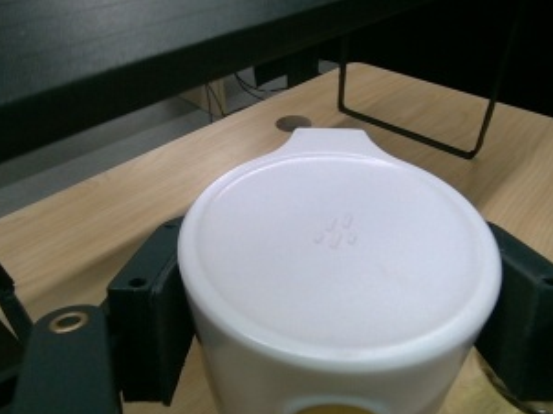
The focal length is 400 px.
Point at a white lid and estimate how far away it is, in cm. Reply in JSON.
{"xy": [339, 251], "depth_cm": 7.3}
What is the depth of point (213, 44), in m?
0.19
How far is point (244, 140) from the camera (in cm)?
58.3
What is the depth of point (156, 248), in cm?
8.4
